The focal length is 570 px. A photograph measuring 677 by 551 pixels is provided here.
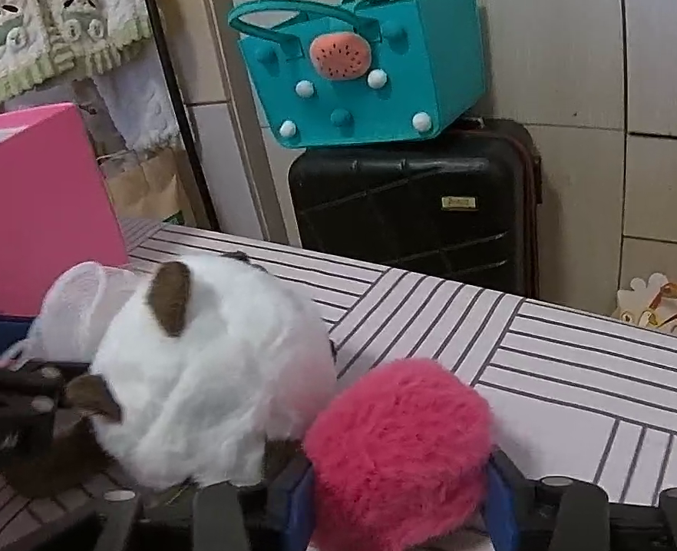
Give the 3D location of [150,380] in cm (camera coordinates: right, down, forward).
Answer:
(-5.2, 2.8, 14.9)

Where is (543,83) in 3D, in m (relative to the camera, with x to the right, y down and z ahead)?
(0.316, -0.312, 0.835)

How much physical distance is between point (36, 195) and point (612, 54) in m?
0.798

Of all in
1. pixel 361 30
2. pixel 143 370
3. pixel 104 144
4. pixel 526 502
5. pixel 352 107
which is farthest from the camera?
pixel 104 144

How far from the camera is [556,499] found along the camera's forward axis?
9.1cm

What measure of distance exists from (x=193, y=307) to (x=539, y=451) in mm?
118

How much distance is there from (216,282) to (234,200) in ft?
4.396

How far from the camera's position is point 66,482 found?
195mm

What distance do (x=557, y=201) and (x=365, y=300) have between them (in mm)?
768

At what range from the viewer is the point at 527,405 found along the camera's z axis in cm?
19.2

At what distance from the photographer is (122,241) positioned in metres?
0.330

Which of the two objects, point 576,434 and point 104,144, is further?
point 104,144

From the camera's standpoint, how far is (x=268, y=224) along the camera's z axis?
4.825 feet

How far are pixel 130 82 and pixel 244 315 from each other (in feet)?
4.251

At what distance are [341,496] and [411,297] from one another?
5.85 inches

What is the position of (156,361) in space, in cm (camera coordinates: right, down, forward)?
(-5.0, 2.2, 15.0)

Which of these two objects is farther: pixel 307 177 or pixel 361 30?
pixel 307 177

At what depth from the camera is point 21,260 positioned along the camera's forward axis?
10.87 inches

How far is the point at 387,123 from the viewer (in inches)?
31.42

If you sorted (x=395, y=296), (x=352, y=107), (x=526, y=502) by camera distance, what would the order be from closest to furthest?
(x=526, y=502)
(x=395, y=296)
(x=352, y=107)

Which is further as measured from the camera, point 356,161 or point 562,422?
point 356,161

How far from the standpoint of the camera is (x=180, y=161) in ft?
4.622

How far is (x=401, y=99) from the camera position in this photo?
765 mm
